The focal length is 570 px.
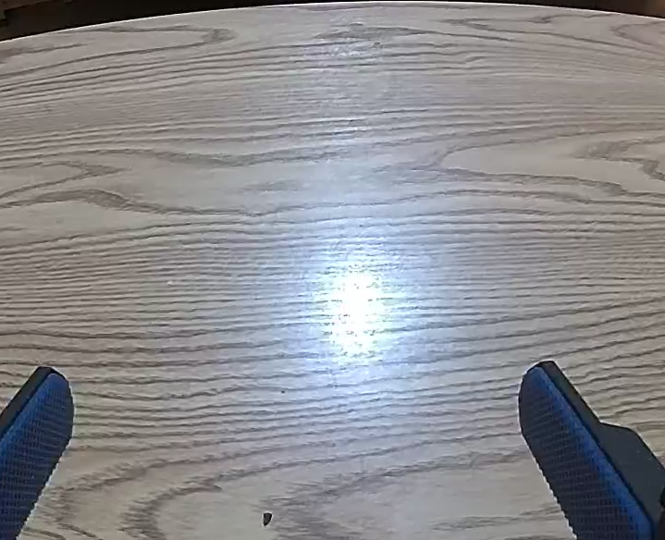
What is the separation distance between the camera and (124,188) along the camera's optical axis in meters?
0.277

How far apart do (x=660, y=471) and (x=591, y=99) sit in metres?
0.313

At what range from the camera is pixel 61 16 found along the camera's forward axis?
889mm

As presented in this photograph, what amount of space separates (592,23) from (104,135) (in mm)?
383

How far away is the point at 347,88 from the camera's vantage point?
333mm

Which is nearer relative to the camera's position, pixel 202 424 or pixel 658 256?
pixel 202 424

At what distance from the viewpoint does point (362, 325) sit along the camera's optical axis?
22.7 cm

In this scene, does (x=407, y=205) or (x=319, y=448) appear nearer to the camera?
(x=319, y=448)

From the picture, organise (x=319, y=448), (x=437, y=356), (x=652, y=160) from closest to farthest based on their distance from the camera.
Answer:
(x=319, y=448)
(x=437, y=356)
(x=652, y=160)

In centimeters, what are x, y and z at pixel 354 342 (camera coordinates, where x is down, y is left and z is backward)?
(2.8, -0.9, -22.1)

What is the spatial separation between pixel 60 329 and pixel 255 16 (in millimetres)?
287

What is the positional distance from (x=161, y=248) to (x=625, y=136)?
0.273 metres

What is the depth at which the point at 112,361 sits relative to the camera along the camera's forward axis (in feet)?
0.699

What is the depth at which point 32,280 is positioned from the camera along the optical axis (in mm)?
237

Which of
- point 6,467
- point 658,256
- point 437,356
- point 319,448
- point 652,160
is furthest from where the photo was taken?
point 652,160

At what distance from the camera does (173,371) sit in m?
0.212

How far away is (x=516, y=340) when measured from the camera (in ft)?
0.726

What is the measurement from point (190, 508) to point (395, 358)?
0.094 metres

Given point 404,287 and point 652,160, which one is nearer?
point 404,287

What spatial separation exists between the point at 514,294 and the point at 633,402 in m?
0.070

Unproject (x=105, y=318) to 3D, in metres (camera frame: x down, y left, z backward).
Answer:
(0.022, 0.095, -0.226)

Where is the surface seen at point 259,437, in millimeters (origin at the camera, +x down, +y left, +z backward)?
(60, 25, -195)

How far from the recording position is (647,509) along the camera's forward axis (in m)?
0.069
